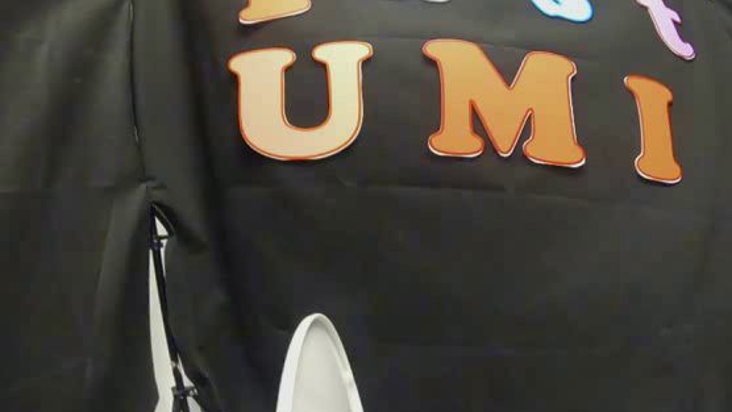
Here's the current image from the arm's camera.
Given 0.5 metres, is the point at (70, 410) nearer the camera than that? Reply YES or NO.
NO

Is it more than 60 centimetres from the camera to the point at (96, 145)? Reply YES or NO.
YES

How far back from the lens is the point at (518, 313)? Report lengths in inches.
Looks like 39.2 inches.

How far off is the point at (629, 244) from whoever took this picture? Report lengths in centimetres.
The camera is 97.0 centimetres from the point at (629, 244).

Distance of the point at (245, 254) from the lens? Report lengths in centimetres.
The depth is 108.0 centimetres.

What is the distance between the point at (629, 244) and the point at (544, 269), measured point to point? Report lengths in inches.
About 10.4 inches apart.

